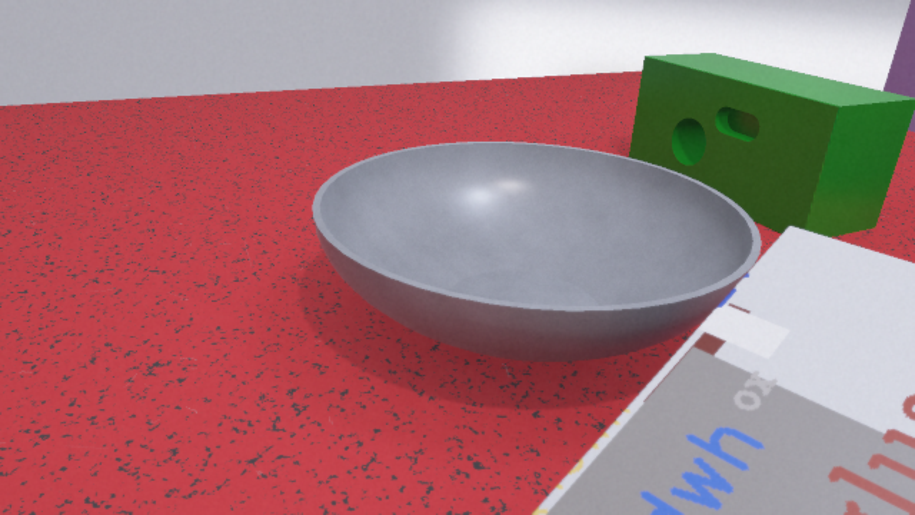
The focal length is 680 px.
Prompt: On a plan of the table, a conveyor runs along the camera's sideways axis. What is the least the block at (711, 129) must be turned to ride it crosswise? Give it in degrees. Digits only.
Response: 27

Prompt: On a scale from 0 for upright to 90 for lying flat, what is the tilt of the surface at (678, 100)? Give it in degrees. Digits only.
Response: 0

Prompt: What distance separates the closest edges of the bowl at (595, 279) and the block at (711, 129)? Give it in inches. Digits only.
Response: 4

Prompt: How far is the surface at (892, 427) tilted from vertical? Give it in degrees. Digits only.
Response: 73

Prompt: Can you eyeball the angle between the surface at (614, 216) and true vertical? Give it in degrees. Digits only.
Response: 46

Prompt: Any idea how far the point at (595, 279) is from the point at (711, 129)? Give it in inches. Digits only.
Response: 7

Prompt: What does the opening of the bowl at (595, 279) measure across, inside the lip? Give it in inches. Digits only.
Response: 7

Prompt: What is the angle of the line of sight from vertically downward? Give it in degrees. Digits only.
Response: 64

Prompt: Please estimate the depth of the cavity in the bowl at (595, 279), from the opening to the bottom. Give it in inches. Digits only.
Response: 2

